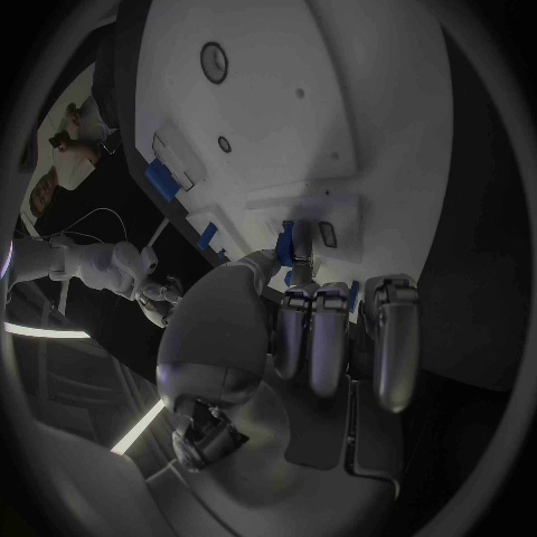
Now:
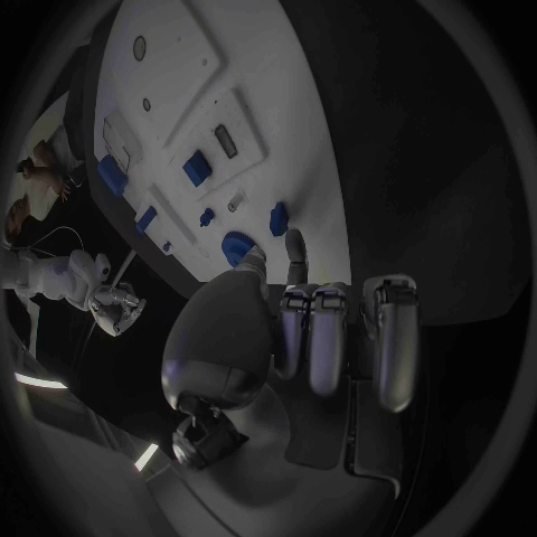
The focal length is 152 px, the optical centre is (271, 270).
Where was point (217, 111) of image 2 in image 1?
[330, 211]
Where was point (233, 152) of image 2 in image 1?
[332, 246]
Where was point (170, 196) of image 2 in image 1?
[237, 222]
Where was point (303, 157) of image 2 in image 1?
[392, 272]
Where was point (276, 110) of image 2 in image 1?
[388, 237]
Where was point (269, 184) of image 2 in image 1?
[353, 269]
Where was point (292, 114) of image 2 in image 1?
[400, 247]
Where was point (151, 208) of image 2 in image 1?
[212, 225]
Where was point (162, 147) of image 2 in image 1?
[241, 193]
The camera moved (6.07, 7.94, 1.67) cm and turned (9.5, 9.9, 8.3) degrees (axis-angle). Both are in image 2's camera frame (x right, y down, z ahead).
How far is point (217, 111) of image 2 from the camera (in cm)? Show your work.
Match in image 1: (330, 211)
Lens distortion: too large to triangulate
Estimated depth ≈ 8.9 cm
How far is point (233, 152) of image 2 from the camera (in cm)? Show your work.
Match in image 1: (332, 246)
Lens distortion: too large to triangulate
Estimated depth ≈ 11.3 cm
